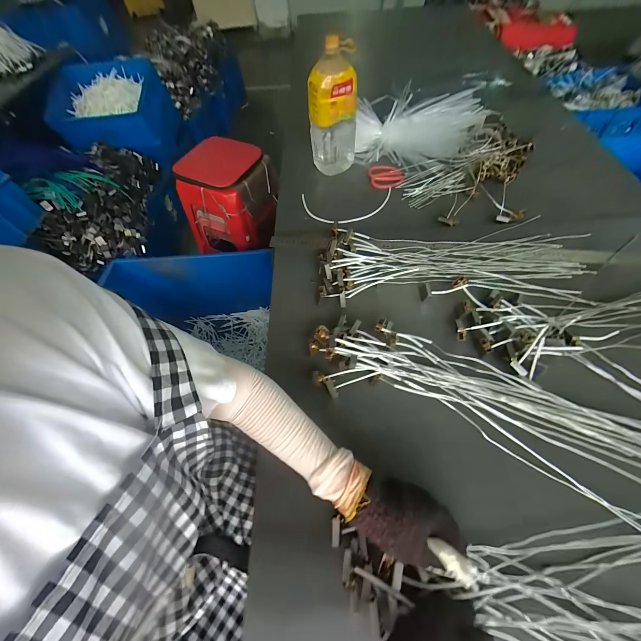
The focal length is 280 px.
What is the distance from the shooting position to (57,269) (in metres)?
0.181

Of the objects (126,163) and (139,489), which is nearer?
(139,489)

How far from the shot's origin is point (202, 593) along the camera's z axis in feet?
1.285

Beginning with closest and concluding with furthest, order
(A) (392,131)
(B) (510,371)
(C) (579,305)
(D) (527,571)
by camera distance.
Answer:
(D) (527,571)
(B) (510,371)
(C) (579,305)
(A) (392,131)

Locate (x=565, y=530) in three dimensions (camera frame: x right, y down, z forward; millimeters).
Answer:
(336, 288, 385)

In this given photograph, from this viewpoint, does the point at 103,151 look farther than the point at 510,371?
Yes

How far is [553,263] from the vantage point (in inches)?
25.07

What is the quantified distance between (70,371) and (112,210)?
57.50 inches

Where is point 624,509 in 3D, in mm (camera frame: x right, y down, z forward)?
(424, 264, 391)

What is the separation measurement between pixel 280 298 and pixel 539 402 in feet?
1.698

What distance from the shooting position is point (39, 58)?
1559 millimetres

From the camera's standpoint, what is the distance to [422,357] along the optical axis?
51.2 cm

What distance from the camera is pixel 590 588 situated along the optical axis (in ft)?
1.153

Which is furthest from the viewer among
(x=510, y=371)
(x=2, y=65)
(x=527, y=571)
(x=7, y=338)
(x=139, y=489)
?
(x=2, y=65)

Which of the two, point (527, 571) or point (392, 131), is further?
point (392, 131)

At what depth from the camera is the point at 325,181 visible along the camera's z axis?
36.44 inches

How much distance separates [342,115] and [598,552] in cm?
98.1

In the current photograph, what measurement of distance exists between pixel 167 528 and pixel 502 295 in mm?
644

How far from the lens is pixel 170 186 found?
5.363ft

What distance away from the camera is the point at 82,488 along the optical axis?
176 mm

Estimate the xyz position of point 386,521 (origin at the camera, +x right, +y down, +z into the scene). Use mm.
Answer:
(74, 226, 315)

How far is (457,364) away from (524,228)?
0.460 m

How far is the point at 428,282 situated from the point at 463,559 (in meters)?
0.456
